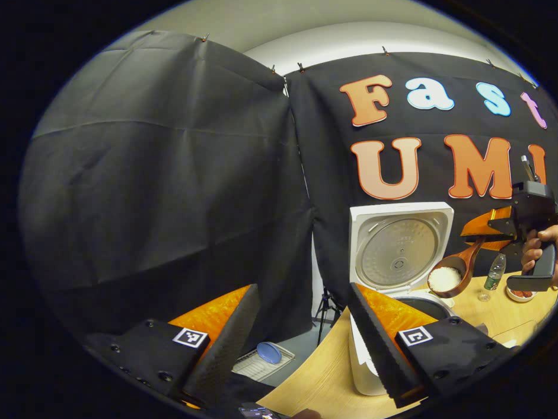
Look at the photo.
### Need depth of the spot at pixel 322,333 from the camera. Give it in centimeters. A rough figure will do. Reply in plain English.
The depth is 114 centimeters.

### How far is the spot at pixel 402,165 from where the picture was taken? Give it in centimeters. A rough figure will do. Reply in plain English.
About 70 centimeters from the camera.

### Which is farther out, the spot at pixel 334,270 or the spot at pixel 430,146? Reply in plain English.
The more distant is the spot at pixel 334,270.

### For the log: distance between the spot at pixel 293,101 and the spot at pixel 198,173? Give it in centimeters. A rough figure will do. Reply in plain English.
Roughly 85 centimeters in a straight line.

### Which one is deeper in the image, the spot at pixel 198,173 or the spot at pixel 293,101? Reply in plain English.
The spot at pixel 293,101, it's more distant.

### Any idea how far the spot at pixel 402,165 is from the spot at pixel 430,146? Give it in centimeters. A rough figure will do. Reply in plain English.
That's roughly 17 centimeters.

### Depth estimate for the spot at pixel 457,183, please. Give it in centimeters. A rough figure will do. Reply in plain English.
Somewhere near 53 centimeters.

